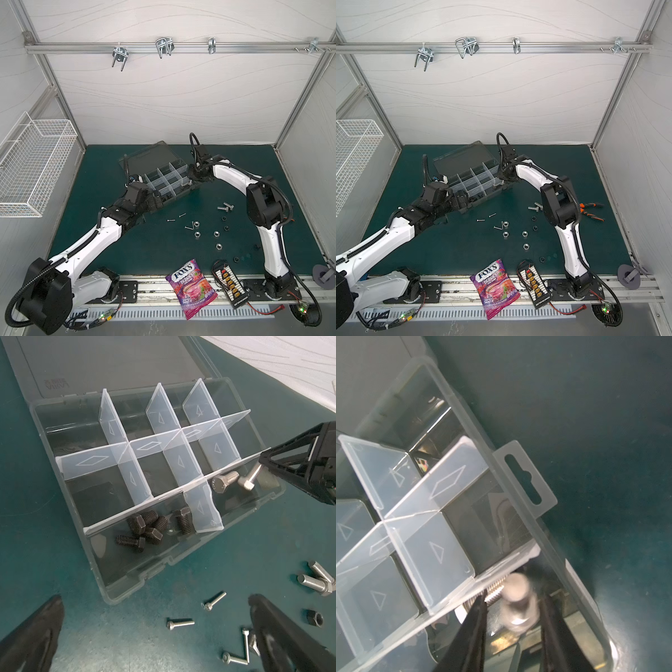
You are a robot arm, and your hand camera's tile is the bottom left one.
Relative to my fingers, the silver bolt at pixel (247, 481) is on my right.
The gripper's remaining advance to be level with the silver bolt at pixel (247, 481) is 7.7 inches.
